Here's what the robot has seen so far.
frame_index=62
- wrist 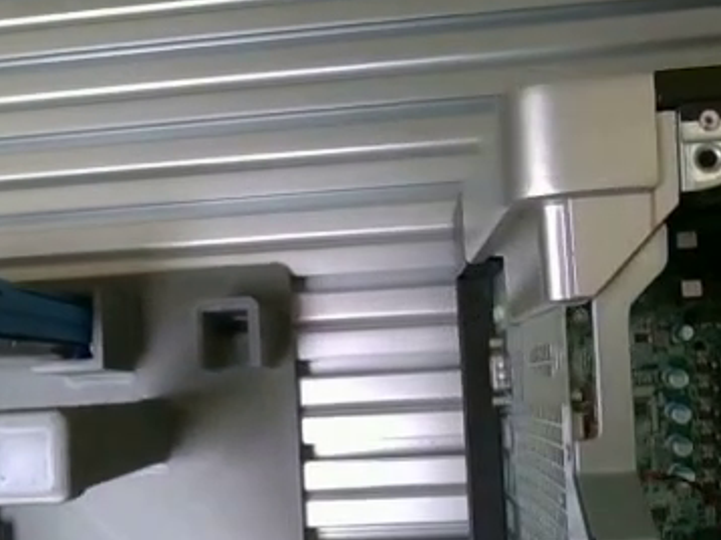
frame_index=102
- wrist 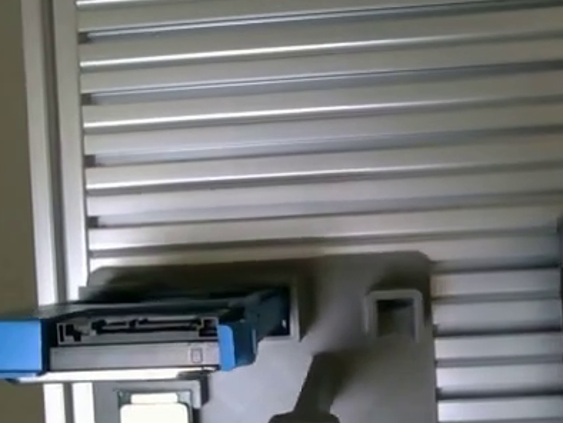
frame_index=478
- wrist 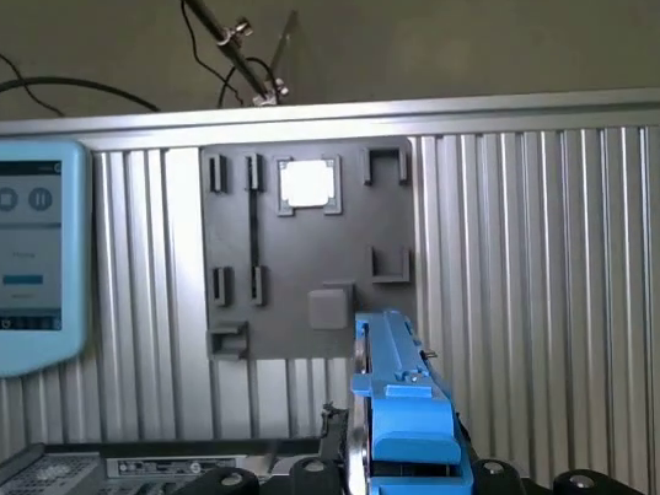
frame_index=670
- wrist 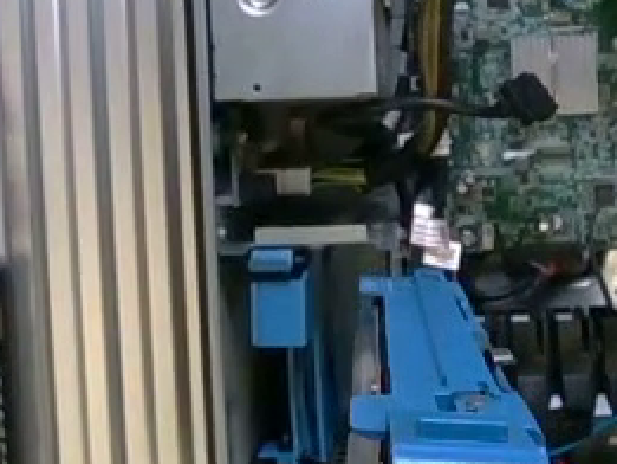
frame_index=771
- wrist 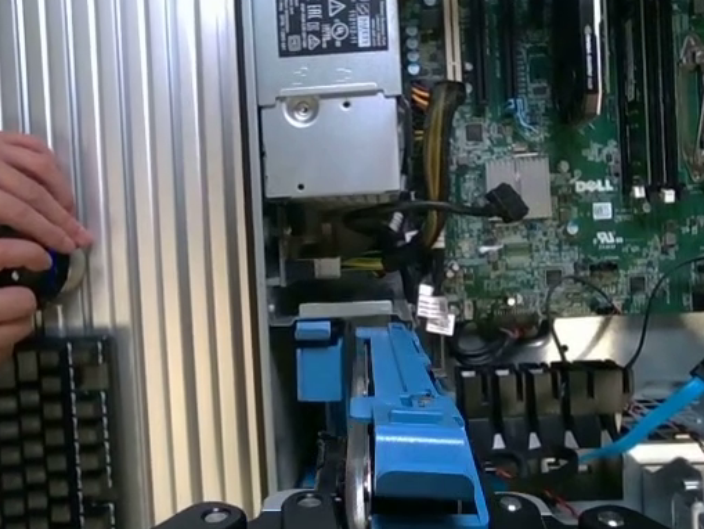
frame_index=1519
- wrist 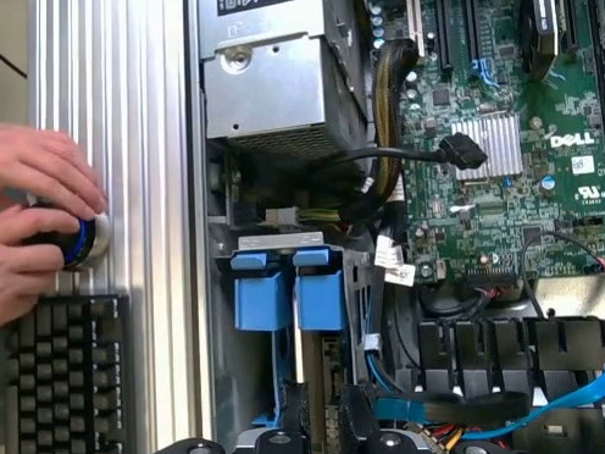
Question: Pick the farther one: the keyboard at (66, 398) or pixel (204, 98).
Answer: keyboard at (66, 398)

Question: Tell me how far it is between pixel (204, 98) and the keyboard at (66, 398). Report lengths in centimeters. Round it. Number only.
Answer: 31

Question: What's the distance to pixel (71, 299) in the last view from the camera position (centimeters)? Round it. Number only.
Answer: 43

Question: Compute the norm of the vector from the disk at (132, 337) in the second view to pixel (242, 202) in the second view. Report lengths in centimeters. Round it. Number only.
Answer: 17

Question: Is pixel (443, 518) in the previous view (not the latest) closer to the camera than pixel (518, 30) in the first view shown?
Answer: Yes

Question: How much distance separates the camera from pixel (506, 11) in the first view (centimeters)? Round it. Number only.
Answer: 40

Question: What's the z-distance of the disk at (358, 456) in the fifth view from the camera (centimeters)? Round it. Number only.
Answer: 11

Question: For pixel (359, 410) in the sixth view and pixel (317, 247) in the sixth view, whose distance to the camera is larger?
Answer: pixel (317, 247) in the sixth view

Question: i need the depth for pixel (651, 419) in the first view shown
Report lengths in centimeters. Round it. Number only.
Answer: 35

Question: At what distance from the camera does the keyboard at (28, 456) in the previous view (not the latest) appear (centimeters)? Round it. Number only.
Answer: 40

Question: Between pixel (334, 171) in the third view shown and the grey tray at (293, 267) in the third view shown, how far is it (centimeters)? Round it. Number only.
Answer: 10

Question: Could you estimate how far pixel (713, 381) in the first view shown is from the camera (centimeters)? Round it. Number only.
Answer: 35

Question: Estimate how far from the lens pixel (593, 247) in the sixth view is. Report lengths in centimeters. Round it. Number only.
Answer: 33

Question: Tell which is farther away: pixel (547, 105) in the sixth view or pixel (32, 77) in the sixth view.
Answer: pixel (32, 77) in the sixth view

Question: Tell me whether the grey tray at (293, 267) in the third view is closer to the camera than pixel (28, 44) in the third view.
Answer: Yes

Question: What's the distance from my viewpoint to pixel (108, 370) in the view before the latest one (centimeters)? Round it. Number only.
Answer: 42

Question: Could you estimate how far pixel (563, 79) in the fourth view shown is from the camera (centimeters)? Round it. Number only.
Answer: 47

